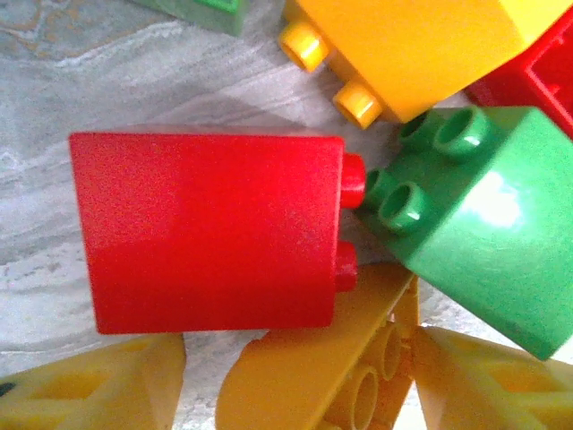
Question: Range to the green brick at pixel column 483, row 224?
Answer: approx. 5.7 cm

Question: Range to the orange brick at pixel column 313, row 376?
Answer: approx. 5.6 cm

Question: Range to the red brick at pixel column 210, row 231?
Answer: approx. 5.3 cm

Question: Left/right offset of the green brick at pixel column 483, row 224 with respect to the end effector?
Answer: 3.1 cm right

Question: Relative to the gripper's current aim, how far over and up or down is the red brick at pixel column 210, row 231?
Answer: 1.3 cm left, 4.7 cm up

Question: The gripper needs to line up with the orange brick at pixel column 313, row 376; what side-to-side move does that take?
Answer: 0.3 cm right

